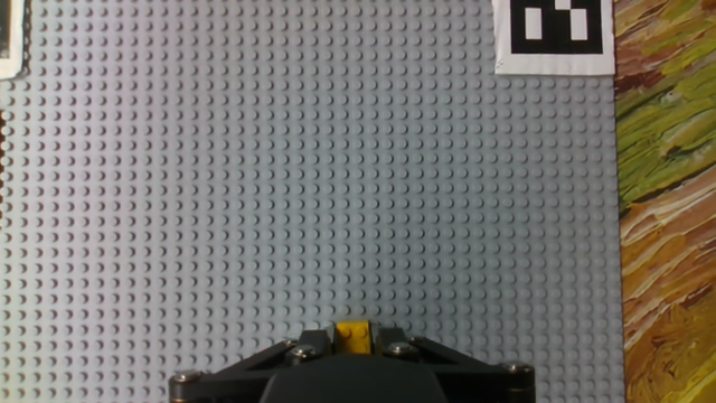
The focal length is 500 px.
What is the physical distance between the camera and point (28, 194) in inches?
10.43

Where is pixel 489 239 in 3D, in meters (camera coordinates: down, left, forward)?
(0.022, -0.068, 0.269)

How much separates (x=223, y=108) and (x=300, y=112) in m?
0.04

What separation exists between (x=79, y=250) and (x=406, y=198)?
172mm

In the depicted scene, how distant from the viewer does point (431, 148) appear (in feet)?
0.89

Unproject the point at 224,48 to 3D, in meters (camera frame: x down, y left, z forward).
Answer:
(-0.079, 0.073, 0.272)

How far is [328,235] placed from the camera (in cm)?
26.6

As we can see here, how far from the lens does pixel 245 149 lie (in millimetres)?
269

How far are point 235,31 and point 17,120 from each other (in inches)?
4.86

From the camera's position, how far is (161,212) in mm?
266

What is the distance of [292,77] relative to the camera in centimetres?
27.2

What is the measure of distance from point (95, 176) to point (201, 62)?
81 mm

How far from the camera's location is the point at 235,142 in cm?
26.8

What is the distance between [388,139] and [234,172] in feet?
0.28

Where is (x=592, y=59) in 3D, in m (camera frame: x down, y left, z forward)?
(-0.074, -0.125, 0.275)

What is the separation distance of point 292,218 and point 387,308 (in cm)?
6.9

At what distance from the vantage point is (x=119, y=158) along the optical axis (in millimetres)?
267

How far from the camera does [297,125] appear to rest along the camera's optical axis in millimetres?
269
